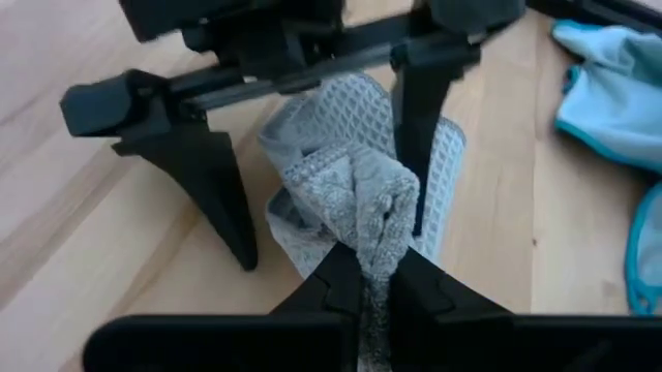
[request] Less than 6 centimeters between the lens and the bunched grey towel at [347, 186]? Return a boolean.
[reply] False
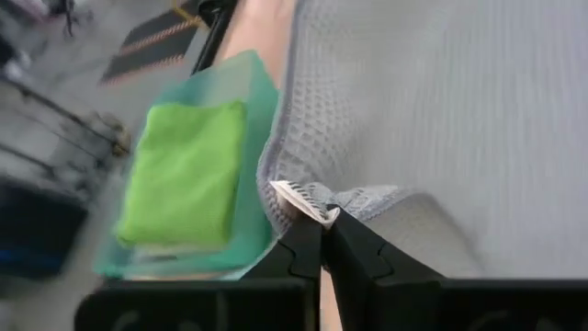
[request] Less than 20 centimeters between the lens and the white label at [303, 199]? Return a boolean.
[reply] True
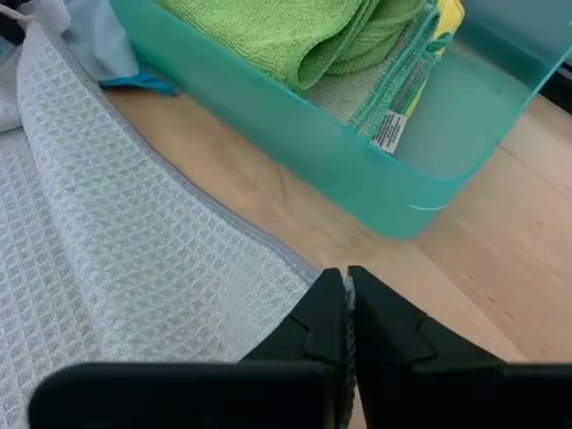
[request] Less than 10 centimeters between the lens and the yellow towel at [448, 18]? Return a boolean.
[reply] False
